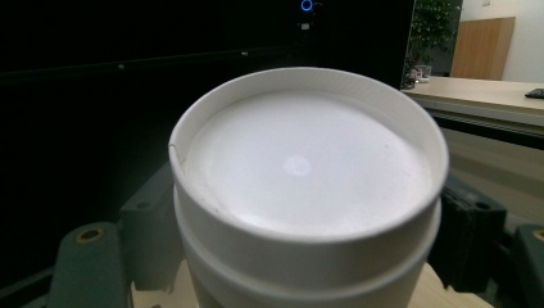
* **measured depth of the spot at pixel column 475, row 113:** 1.21 meters
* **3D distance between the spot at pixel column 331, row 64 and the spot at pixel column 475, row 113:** 0.67 meters
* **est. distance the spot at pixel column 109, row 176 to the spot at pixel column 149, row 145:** 0.20 meters
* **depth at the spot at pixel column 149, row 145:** 1.18 meters
